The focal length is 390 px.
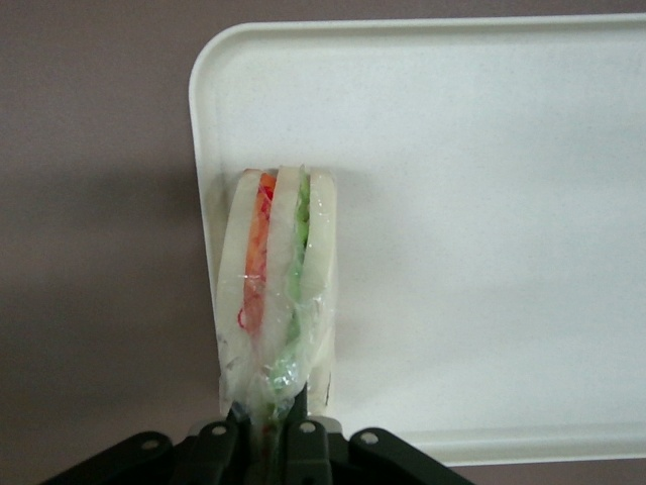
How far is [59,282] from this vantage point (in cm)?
23.2

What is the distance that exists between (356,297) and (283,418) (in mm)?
112

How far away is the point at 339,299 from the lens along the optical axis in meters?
0.234

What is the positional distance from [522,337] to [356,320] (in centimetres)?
10.6

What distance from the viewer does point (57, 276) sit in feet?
0.756

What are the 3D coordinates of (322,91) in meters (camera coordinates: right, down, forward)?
(-0.002, -0.082, 0.204)

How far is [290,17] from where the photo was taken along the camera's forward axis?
0.197 metres

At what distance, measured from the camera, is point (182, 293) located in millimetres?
235

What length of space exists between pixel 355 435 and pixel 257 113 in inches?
6.41

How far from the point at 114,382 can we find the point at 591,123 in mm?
323

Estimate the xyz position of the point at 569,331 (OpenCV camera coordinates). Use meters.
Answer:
(0.153, 0.053, 0.245)

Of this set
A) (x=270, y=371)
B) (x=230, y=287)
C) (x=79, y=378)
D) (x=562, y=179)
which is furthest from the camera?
(x=79, y=378)

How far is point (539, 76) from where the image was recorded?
205 millimetres

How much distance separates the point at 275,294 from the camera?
151 millimetres

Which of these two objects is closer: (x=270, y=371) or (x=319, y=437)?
(x=319, y=437)

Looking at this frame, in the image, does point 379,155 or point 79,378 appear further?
point 79,378

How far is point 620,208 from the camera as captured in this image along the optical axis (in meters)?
0.225

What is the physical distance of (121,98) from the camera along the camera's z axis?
8.09 inches

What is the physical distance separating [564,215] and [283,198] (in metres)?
0.164

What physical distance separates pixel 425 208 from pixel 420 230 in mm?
13

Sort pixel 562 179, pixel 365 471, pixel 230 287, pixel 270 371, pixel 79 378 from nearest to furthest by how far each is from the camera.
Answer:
1. pixel 365 471
2. pixel 270 371
3. pixel 230 287
4. pixel 562 179
5. pixel 79 378

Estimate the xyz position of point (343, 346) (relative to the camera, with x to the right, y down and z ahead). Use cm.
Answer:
(1.1, 6.1, 24.3)

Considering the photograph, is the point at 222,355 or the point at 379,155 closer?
the point at 222,355
